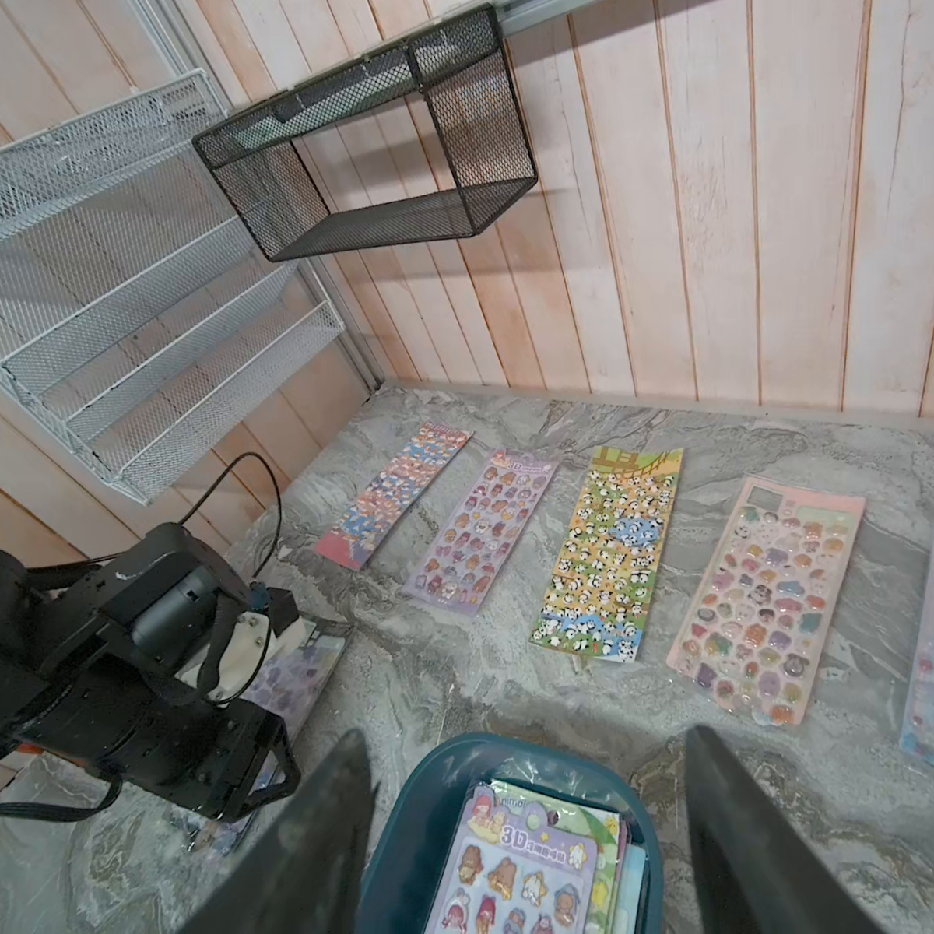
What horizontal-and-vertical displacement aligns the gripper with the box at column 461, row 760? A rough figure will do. The end effector points straight at the box at column 461, row 760 after shifting 5 cm left and 24 cm down.
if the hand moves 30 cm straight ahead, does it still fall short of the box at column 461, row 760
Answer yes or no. No.
